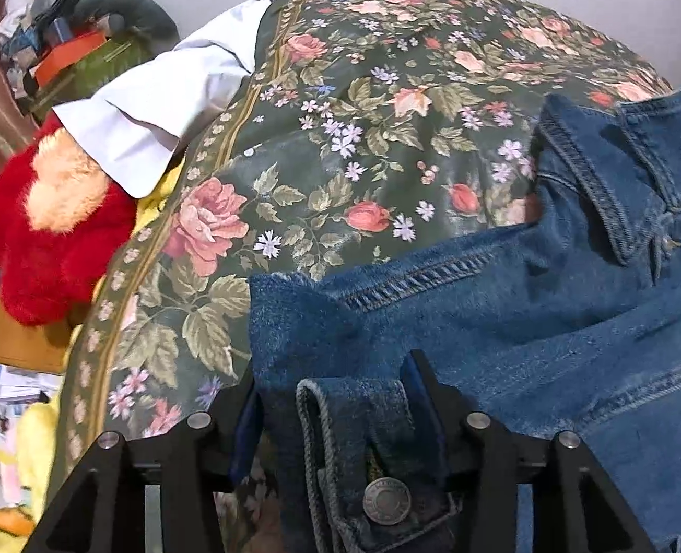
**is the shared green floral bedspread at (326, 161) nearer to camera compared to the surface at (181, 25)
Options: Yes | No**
Yes

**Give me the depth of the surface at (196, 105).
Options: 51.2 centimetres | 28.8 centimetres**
28.8 centimetres

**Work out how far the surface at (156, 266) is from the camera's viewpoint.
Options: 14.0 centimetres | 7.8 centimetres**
14.0 centimetres

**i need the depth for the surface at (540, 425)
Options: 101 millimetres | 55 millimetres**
101 millimetres

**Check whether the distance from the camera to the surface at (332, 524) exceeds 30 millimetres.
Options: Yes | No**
Yes

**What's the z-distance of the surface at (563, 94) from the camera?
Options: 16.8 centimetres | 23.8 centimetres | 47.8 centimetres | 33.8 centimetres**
16.8 centimetres

